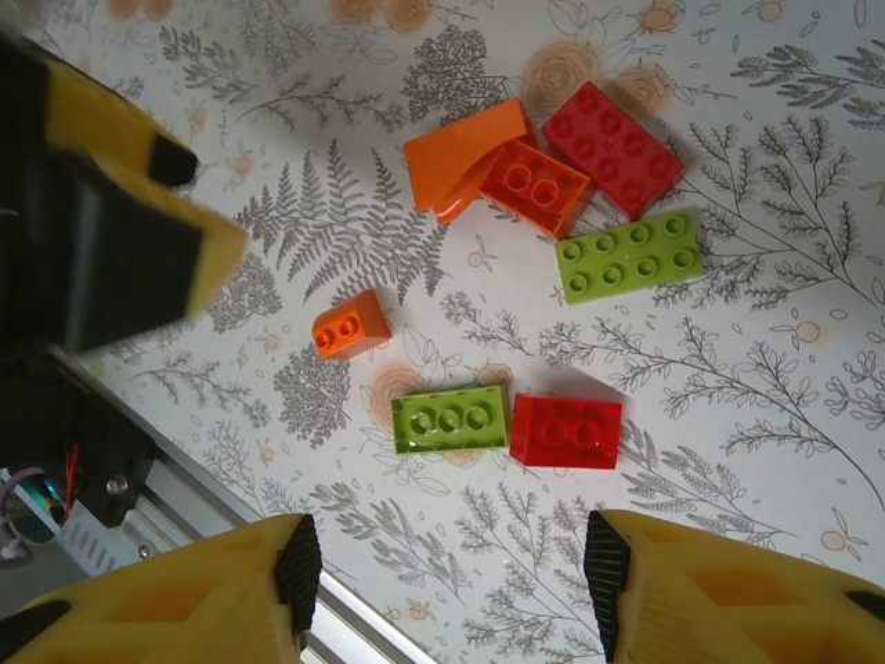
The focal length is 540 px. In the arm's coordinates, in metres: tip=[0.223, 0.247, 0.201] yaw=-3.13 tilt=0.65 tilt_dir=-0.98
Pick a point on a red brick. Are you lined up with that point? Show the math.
Red brick: pixel (564, 429)
Where the gripper would land if lowered straight down: (591, 437)
Offset right in the picture ≈ -0.012 m
Offset up in the picture ≈ 0.004 m
Picture right, in the arm's axes = (cos(yaw), sin(yaw)) = (cos(-3.13), sin(-3.13)) = (-1.000, -0.012)
Picture up, in the arm's axes = (-sin(yaw), cos(yaw)) = (0.012, -1.000)
Move = offset right × picture right + offset up × picture up = -0.012 × (-1.000, -0.012) + 0.004 × (0.012, -1.000) = (0.012, -0.004) m
Goal = tip + move = (0.223, 0.247) + (0.012, -0.004) = (0.235, 0.243) m
Length of the move = √(0.012² + (-0.004)²) = 0.013 m
Lined up (within 0.02 m)? 0.013 < 0.02, so yes
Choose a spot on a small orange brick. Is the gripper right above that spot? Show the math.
Small orange brick: pixel (349, 329)
Where the gripper would land if lowered straight down: (591, 437)
Offset right in the picture ≈ -0.124 m
Offset up in the picture ≈ 0.056 m
Picture right, in the arm's axes = (cos(yaw), sin(yaw)) = (cos(-3.13), sin(-3.13)) = (-1.000, -0.012)
Picture up, in the arm's axes = (-sin(yaw), cos(yaw)) = (0.012, -1.000)
Move = offset right × picture right + offset up × picture up = -0.124 × (-1.000, -0.012) + 0.056 × (0.012, -1.000) = (0.125, -0.055) m
Goal = tip + move = (0.223, 0.247) + (0.125, -0.055) = (0.348, 0.192) m
Length of the move = √(0.125² + (-0.055)²) = 0.137 m
Lined up (within 0.02 m)? 0.137 ≥ 0.02, so no
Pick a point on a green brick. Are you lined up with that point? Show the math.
Green brick: pixel (627, 256)
Where the gripper would land if lowered straight down: (591, 437)
Offset right in the picture ≈ 0.019 m
Offset up in the picture ≈ 0.085 m
Picture right, in the arm's axes = (cos(yaw), sin(yaw)) = (cos(-3.13), sin(-3.13)) = (-1.000, -0.012)
Picture up, in the arm's axes = (-sin(yaw), cos(yaw)) = (0.012, -1.000)
Move = offset right × picture right + offset up × picture up = 0.019 × (-1.000, -0.012) + 0.085 × (0.012, -1.000) = (-0.018, -0.085) m
Goal = tip + move = (0.223, 0.247) + (-0.018, -0.085) = (0.205, 0.162) m
Length of the move = √((-0.018)² + (-0.085)²) = 0.087 m
Lined up (within 0.02 m)? 0.087 ≥ 0.02, so no
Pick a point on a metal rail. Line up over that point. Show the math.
Metal rail: pixel (180, 498)
Where the gripper would land if lowered straight down: (591, 437)
Offset right in the picture ≈ -0.281 m
Offset up in the picture ≈ -0.050 m
Picture right, in the arm's axes = (cos(yaw), sin(yaw)) = (cos(-3.13), sin(-3.13)) = (-1.000, -0.012)
Picture up, in the arm's axes = (-sin(yaw), cos(yaw)) = (0.012, -1.000)
Move = offset right × picture right + offset up × picture up = -0.281 × (-1.000, -0.012) + (-0.050) × (0.012, -1.000) = (0.280, 0.053) m
Goal = tip + move = (0.223, 0.247) + (0.280, 0.053) = (0.503, 0.300) m
Length of the move = √(0.280² + 0.053²) = 0.285 m
Lined up before the move (within 0.02 m)? 0.285 ≥ 0.02, so no
